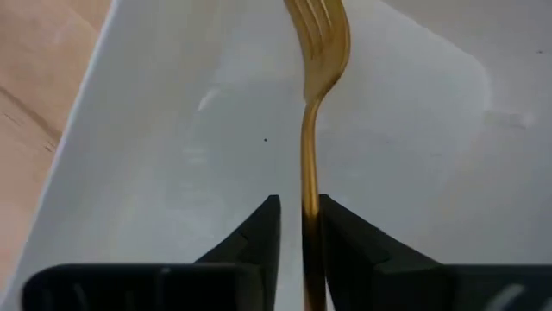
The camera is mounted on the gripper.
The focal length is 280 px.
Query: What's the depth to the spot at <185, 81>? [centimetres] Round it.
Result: 12 centimetres
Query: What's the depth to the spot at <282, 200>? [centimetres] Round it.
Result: 13 centimetres
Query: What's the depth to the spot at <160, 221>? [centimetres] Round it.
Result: 13 centimetres
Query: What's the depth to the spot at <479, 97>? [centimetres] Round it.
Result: 13 centimetres
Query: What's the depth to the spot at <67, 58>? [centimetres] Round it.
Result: 12 centimetres
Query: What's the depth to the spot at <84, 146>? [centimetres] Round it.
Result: 12 centimetres
